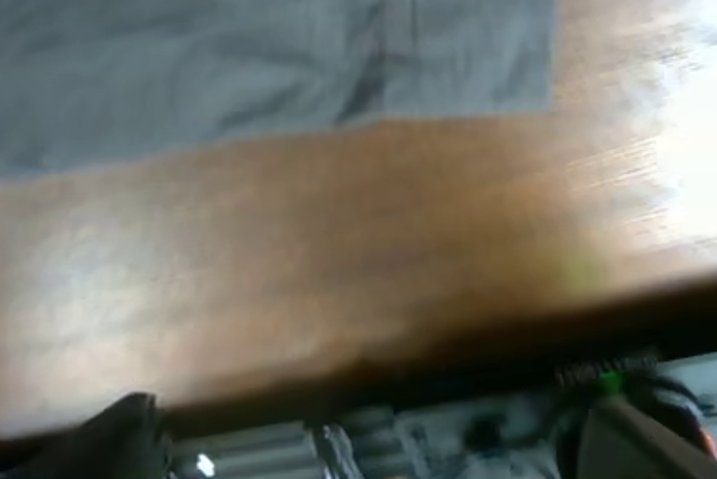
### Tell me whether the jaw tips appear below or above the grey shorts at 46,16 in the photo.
Below.

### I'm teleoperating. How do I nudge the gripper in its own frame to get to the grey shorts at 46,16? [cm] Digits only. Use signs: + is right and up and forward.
(-11.5, 4.2, 14.9)

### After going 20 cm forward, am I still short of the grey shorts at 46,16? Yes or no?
No.

